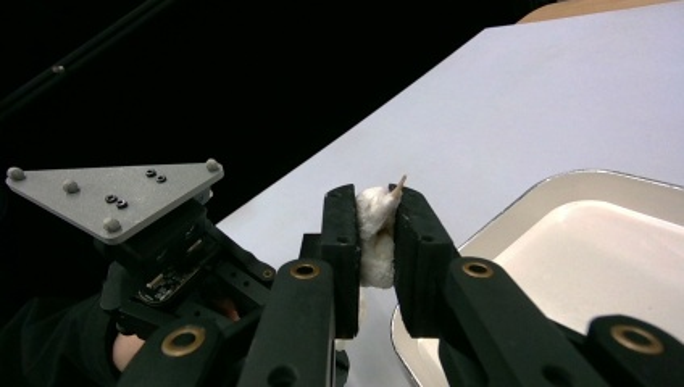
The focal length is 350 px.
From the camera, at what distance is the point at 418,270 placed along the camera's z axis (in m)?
0.08

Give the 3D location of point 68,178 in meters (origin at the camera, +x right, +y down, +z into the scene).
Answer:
(-0.124, -0.007, 0.159)

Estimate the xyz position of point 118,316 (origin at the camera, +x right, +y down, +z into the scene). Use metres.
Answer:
(-0.112, 0.062, 0.175)

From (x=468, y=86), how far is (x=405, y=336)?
324 millimetres

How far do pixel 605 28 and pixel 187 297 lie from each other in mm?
433

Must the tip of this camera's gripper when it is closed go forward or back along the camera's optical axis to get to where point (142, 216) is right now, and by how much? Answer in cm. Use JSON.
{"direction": "forward", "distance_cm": 3.3}

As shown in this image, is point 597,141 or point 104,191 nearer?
point 104,191

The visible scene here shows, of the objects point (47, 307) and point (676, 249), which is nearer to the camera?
point (676, 249)

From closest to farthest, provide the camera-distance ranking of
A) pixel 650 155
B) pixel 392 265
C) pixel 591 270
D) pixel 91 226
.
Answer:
pixel 392 265 < pixel 91 226 < pixel 591 270 < pixel 650 155

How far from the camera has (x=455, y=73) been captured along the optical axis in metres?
0.46

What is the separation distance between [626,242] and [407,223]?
5.90 inches

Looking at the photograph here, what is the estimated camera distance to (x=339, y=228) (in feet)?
0.28

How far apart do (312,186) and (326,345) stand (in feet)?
1.23

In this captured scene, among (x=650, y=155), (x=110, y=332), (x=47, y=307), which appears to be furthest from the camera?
(x=47, y=307)

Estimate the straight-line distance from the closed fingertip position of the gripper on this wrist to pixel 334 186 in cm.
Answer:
28.4

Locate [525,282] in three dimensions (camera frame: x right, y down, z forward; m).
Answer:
(0.097, 0.047, 0.184)

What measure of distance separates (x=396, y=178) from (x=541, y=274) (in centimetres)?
17.7

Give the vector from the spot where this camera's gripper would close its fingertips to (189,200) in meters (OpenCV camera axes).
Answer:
(-0.084, -0.003, 0.060)

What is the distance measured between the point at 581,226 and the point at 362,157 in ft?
0.85

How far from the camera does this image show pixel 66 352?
0.26 m

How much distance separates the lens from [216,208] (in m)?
1.23

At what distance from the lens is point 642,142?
0.21 meters

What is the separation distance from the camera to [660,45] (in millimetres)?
275

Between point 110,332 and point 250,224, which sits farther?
point 250,224

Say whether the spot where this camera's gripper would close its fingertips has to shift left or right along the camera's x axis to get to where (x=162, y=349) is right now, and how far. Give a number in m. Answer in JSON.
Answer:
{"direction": "left", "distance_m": 0.037}

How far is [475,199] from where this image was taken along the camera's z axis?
258 mm

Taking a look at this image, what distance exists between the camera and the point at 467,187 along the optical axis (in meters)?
0.27
